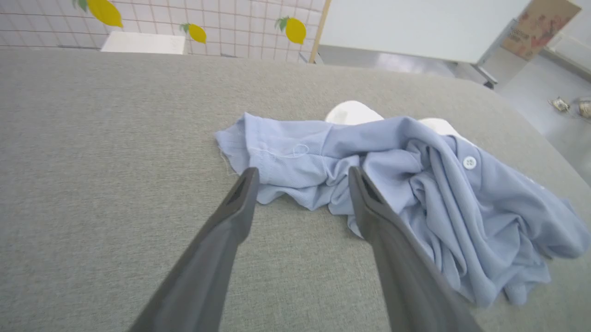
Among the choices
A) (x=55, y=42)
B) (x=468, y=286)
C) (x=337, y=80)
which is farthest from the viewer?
(x=55, y=42)

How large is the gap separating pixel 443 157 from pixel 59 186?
316 mm

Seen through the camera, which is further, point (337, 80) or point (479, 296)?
point (337, 80)

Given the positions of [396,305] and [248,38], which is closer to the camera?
[396,305]

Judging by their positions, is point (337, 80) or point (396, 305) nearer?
point (396, 305)

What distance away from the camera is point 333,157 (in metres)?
0.206

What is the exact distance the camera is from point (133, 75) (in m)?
0.271

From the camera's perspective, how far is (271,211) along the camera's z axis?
20.2 centimetres

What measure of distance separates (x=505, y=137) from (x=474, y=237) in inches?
12.40

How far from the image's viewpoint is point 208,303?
58 millimetres

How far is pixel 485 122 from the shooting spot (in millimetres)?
398

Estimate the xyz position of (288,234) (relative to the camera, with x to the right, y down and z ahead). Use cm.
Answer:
(-0.6, 6.8, 19.4)

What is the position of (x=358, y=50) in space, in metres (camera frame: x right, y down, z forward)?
(0.326, -0.548, 1.156)

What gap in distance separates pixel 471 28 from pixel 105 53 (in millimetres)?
1569

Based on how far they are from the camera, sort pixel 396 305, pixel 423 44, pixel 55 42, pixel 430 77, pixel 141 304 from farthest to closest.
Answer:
pixel 423 44
pixel 55 42
pixel 430 77
pixel 141 304
pixel 396 305

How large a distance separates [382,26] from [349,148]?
1.096 meters

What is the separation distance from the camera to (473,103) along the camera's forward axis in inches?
17.26

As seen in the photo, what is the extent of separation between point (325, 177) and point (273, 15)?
0.744 metres

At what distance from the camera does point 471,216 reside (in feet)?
0.597

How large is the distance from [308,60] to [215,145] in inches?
30.98

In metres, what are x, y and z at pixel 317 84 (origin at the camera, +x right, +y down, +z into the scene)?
(0.035, -0.111, 0.345)

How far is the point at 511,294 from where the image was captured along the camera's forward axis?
0.681 feet

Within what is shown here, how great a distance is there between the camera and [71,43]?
0.666m
